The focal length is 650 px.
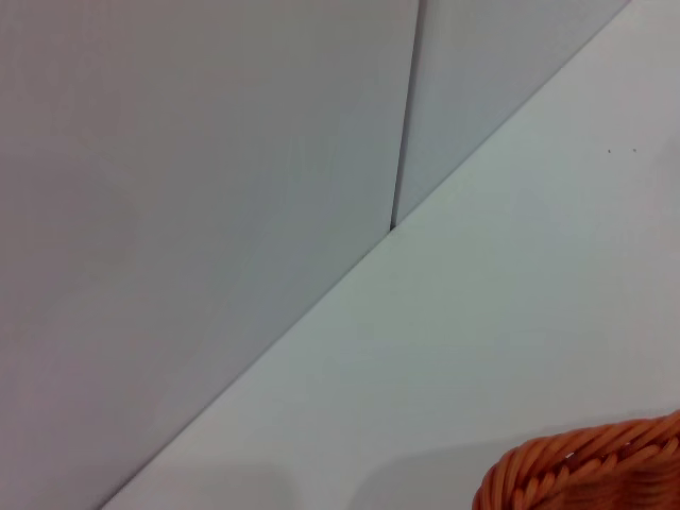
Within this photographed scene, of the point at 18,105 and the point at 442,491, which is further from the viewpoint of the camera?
the point at 442,491

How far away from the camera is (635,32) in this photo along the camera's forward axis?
46.6 cm

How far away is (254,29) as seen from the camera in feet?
0.595

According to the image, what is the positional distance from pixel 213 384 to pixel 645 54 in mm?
371

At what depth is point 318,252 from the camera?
29.6 centimetres

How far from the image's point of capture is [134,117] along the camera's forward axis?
16.5 cm

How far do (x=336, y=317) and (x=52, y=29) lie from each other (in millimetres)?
214

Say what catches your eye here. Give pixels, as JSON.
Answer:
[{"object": "orange basket", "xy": [585, 472]}]

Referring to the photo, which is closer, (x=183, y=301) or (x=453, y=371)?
(x=183, y=301)

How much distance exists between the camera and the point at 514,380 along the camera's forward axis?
304 millimetres

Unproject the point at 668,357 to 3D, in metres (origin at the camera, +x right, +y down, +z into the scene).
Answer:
(0.159, 0.047, 0.310)

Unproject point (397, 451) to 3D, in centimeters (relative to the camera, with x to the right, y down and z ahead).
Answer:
(2.8, 8.5, 28.4)

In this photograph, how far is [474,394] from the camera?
0.300 meters

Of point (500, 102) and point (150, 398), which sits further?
point (500, 102)

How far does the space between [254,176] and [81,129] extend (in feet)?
0.244

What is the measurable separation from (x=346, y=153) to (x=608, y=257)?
16.8 centimetres

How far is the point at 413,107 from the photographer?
290 millimetres

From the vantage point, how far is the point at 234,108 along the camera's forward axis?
0.193m
